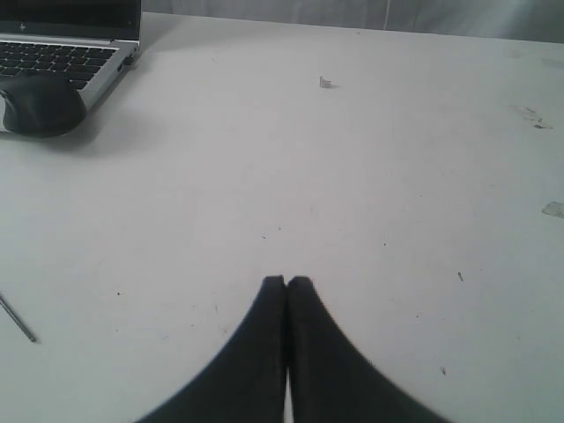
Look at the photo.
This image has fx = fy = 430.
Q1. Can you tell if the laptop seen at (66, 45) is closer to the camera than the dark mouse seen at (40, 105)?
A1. no

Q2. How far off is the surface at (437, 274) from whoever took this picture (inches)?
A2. 11.7 in

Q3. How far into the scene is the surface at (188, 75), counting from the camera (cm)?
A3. 52.1 cm

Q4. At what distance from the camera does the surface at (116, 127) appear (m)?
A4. 0.423 m

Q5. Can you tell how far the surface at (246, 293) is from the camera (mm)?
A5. 276 mm

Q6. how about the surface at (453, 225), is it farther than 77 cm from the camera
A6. no

